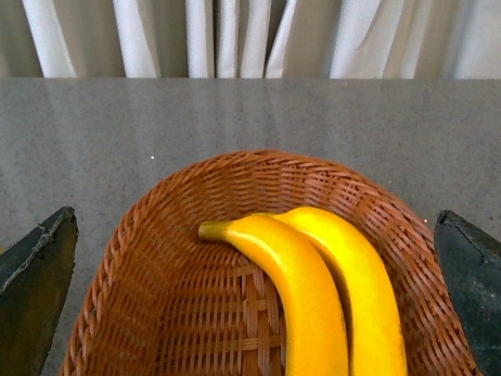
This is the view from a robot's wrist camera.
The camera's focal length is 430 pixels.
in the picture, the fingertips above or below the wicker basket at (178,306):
above
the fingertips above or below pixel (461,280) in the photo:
above
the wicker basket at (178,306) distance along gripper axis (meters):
0.136
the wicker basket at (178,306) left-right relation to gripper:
left
